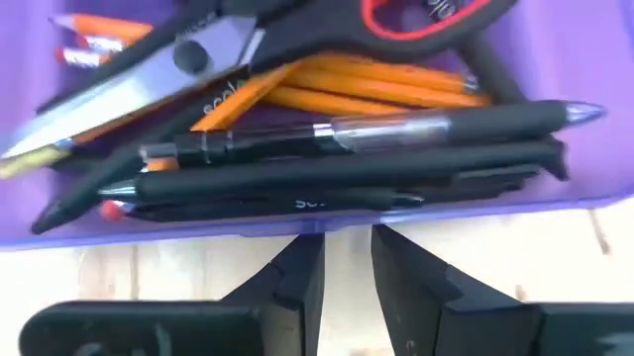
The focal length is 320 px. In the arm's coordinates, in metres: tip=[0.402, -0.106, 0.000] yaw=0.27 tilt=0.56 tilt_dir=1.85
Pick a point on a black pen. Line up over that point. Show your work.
Black pen: pixel (426, 128)
Where the gripper would land: (349, 235)
Offset right in the picture ≈ 0.018 m
Offset up in the picture ≈ 0.028 m
Picture right, in the arm's axes = (cos(yaw), sin(yaw)) = (cos(0.27), sin(0.27)) = (0.964, 0.267)
Picture up, in the arm's axes = (-sin(yaw), cos(yaw)) = (-0.267, 0.964)
Move = offset right × picture right + offset up × picture up = 0.018 × (0.964, 0.267) + 0.028 × (-0.267, 0.964) = (0.010, 0.032) m
New position = tip + move = (0.402, -0.106) + (0.010, 0.032) = (0.412, -0.074) m
Distance to move = √(0.010² + 0.032²) = 0.034 m
Lined up already (within 0.02 m)? 0.034 ≥ 0.02, so no
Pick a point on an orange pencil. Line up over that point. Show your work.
Orange pencil: pixel (313, 79)
Where the gripper would land: (349, 235)
Offset right in the picture ≈ -0.013 m
Offset up in the picture ≈ 0.051 m
Picture right, in the arm's axes = (cos(yaw), sin(yaw)) = (cos(0.27), sin(0.27)) = (0.964, 0.267)
Picture up, in the arm's axes = (-sin(yaw), cos(yaw)) = (-0.267, 0.964)
Move = offset right × picture right + offset up × picture up = -0.013 × (0.964, 0.267) + 0.051 × (-0.267, 0.964) = (-0.026, 0.046) m
New position = tip + move = (0.402, -0.106) + (-0.026, 0.046) = (0.376, -0.060) m
Distance to move = √((-0.026)² + 0.046²) = 0.053 m
Lined up already (within 0.02 m)? 0.053 ≥ 0.02, so no
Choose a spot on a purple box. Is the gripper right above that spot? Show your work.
Purple box: pixel (562, 40)
Where the gripper would land: (349, 235)
Offset right in the picture ≈ 0.086 m
Offset up in the picture ≈ 0.077 m
Picture right, in the arm's axes = (cos(yaw), sin(yaw)) = (cos(0.27), sin(0.27)) = (0.964, 0.267)
Picture up, in the arm's axes = (-sin(yaw), cos(yaw)) = (-0.267, 0.964)
Move = offset right × picture right + offset up × picture up = 0.086 × (0.964, 0.267) + 0.077 × (-0.267, 0.964) = (0.062, 0.097) m
New position = tip + move = (0.402, -0.106) + (0.062, 0.097) = (0.464, -0.009) m
Distance to move = √(0.062² + 0.097²) = 0.115 m
Lined up (within 0.02 m)? 0.115 ≥ 0.02, so no
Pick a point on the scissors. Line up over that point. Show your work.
Scissors: pixel (228, 35)
Where the gripper would land: (349, 235)
Offset right in the picture ≈ -0.036 m
Offset up in the picture ≈ 0.055 m
Picture right, in the arm's axes = (cos(yaw), sin(yaw)) = (cos(0.27), sin(0.27)) = (0.964, 0.267)
Picture up, in the arm's axes = (-sin(yaw), cos(yaw)) = (-0.267, 0.964)
Move = offset right × picture right + offset up × picture up = -0.036 × (0.964, 0.267) + 0.055 × (-0.267, 0.964) = (-0.049, 0.043) m
New position = tip + move = (0.402, -0.106) + (-0.049, 0.043) = (0.353, -0.063) m
Distance to move = √((-0.049)² + 0.043²) = 0.065 m
Lined up already (within 0.02 m)? 0.065 ≥ 0.02, so no
